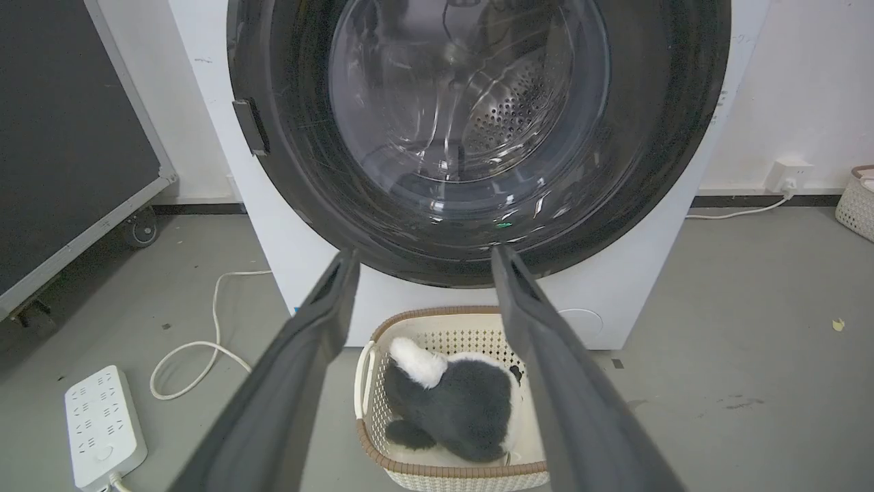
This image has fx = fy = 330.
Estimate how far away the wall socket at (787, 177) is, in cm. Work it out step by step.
Physical size ≈ 10.0 cm
Endpoints: (780, 192), (797, 159)
Apparent size = √((797 - 780)² + (192 - 159)²) = 37 px
Depth = focal length × physical size / apparent size = 330 × 10.0 / 37 = 89.2 cm
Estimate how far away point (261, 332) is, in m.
0.719
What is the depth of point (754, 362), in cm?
60.5
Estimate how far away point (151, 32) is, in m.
0.822
